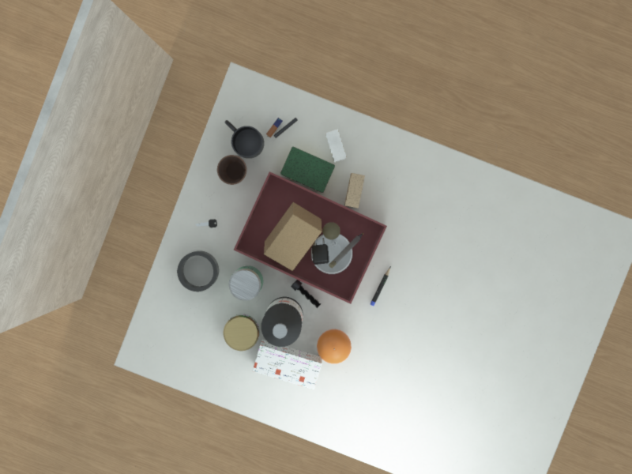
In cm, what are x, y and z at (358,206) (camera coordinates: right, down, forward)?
(9.7, -7.0, 246.0)

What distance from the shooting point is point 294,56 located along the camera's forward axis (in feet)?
10.843

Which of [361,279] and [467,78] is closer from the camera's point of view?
[361,279]

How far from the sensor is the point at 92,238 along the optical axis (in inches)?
123.68

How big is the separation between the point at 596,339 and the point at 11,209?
1379mm

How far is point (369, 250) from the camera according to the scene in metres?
2.546

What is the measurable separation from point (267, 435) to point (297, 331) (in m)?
1.126

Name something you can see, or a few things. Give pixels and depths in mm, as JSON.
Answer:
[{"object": "can", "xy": [241, 332], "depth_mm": 2522}]

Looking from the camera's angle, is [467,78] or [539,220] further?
[467,78]

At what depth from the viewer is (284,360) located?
2.459 m

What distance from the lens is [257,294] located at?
244.6 centimetres

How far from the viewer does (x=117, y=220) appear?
332.6cm

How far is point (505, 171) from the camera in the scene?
2.541 m

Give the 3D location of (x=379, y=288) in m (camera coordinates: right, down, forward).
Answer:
(0.151, 0.123, 2.542)

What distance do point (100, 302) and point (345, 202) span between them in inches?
46.37

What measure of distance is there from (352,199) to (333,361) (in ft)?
1.250

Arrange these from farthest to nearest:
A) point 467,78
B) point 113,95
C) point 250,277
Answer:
1. point 467,78
2. point 113,95
3. point 250,277

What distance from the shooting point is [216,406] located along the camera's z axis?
3346mm
